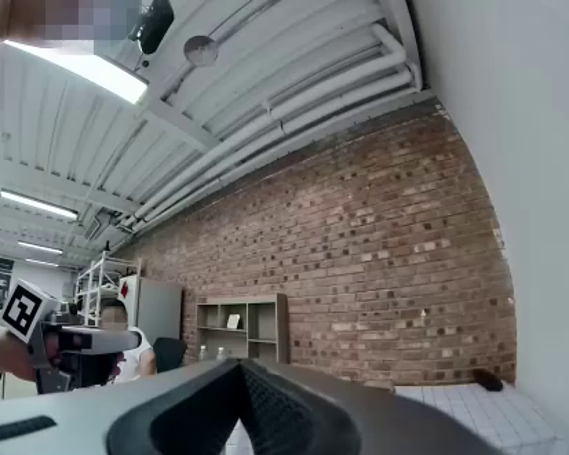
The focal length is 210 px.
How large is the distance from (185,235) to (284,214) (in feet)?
4.556

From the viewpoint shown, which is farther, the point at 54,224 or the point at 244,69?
the point at 54,224

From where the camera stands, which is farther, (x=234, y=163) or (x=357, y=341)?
(x=234, y=163)

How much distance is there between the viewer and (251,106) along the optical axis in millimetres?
1779

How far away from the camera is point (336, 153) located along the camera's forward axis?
1635 millimetres

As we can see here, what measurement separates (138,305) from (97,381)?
1808 millimetres

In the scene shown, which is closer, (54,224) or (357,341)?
(357,341)

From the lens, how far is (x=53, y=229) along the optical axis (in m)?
2.644

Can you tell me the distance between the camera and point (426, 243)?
1143 millimetres

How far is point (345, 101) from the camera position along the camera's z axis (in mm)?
1375

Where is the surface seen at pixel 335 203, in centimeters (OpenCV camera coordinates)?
(36.1, -17.2, 151.3)

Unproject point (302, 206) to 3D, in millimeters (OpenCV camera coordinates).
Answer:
(139, -165, 1644)

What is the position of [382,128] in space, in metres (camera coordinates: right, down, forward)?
(0.738, -0.734, 1.499)

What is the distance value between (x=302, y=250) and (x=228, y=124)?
1.409m

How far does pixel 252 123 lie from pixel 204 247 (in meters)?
1.317

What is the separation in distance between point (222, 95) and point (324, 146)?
37.76 inches

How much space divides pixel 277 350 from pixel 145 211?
2.373 metres

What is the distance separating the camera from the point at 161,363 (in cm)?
115.7

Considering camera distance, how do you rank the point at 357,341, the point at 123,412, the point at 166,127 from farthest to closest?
the point at 166,127 > the point at 357,341 > the point at 123,412

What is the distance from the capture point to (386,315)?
1120mm

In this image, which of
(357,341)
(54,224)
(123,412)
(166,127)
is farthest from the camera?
(54,224)

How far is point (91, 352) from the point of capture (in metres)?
0.157

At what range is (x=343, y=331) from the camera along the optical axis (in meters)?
1.198
